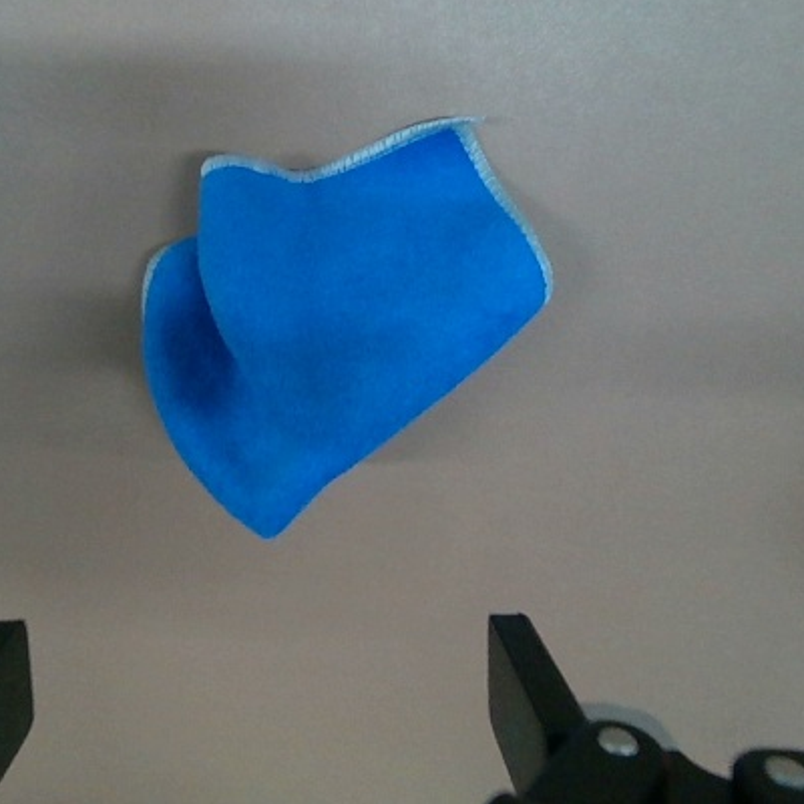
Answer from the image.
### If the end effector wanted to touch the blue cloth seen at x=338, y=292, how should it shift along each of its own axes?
Right: 0.022 m, then up: 0.063 m, then forward: 0.147 m

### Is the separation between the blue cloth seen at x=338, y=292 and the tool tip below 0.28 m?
Yes

